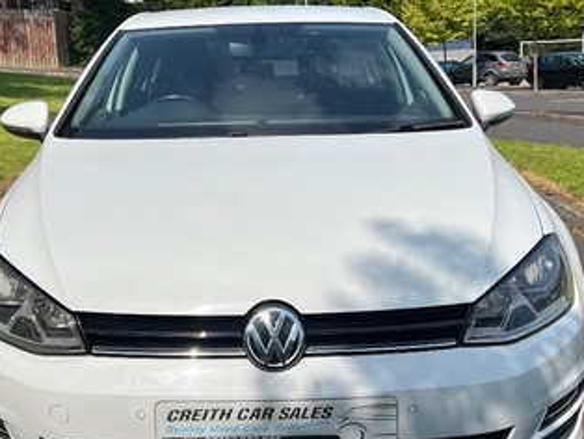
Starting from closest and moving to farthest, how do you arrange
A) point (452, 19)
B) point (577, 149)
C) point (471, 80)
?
point (577, 149), point (471, 80), point (452, 19)

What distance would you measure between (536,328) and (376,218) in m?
0.54

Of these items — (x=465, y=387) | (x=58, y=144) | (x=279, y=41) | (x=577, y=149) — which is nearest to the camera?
(x=465, y=387)

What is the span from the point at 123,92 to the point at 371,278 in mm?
1927

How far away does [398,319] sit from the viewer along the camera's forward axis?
91.0 inches

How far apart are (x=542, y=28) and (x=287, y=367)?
3848 centimetres

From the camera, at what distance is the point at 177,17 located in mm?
4380

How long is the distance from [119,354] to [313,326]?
509mm

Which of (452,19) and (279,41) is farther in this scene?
(452,19)

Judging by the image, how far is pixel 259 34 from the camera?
4063mm

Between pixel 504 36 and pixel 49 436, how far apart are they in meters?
59.0

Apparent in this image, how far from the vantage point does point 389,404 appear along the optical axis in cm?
223

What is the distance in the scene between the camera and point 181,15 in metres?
4.44

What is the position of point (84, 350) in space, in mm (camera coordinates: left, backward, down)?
(545, -2287, 344)

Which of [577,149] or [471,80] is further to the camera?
[471,80]

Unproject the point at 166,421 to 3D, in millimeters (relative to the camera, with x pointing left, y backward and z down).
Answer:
(317, -2208, 508)

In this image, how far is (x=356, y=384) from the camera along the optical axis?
223 centimetres

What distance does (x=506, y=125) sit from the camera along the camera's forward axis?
16579 millimetres

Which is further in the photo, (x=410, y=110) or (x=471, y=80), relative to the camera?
(x=471, y=80)

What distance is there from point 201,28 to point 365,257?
2.14 metres

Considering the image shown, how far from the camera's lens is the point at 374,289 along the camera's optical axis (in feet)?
7.62

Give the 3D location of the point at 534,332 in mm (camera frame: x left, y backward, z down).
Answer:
(-668, -2455, 309)

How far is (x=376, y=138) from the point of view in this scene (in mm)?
3280
